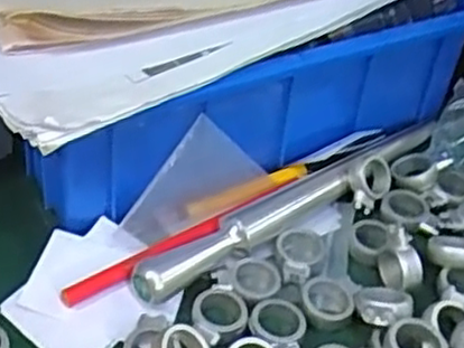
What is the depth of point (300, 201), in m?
0.406
